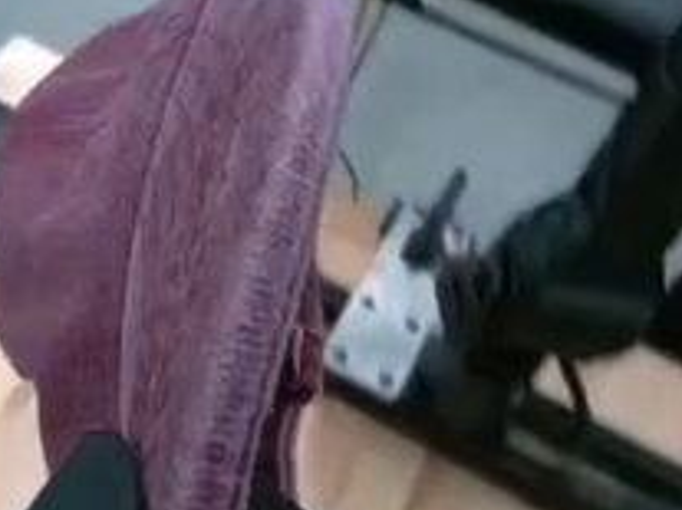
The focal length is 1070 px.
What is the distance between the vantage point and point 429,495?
2.075 feet

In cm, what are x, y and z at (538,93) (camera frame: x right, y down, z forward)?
(43.5, -37.2, 268.2)

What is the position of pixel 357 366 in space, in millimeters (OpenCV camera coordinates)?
(7, 67, 653)

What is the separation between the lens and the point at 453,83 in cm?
258.7

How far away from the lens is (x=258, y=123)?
10.1cm

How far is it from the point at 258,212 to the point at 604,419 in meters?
0.655

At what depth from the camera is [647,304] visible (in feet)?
1.909

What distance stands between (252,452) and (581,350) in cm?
53.3

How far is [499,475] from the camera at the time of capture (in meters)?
0.654

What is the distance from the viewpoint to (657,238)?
1.815ft

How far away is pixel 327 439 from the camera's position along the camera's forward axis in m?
0.634

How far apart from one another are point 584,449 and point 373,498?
13.8 cm

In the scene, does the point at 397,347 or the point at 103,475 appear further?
the point at 397,347

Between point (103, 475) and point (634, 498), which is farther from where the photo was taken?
point (634, 498)

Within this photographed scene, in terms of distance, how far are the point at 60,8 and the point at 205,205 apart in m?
2.366

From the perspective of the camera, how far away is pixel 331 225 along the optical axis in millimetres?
773

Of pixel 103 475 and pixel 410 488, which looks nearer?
pixel 103 475
